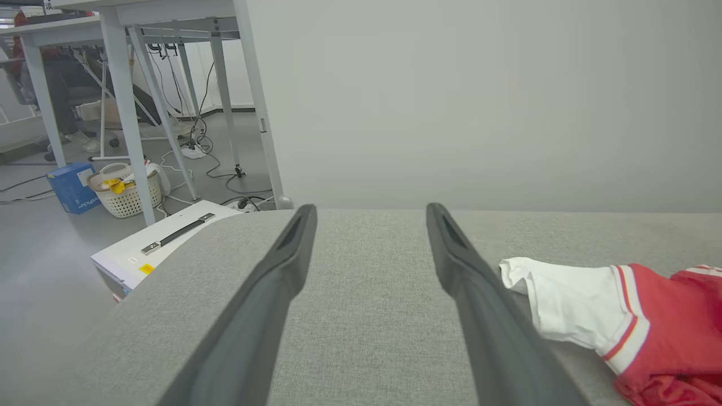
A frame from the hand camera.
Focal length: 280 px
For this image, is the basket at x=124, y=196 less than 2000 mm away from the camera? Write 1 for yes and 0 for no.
1

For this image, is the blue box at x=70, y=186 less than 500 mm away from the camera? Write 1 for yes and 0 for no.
0

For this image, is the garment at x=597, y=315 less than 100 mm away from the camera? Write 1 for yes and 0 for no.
0

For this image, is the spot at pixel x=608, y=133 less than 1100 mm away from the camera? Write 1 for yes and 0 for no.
1

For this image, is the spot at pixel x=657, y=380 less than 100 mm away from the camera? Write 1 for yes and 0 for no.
0

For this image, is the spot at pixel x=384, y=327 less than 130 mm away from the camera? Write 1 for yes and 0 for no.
0

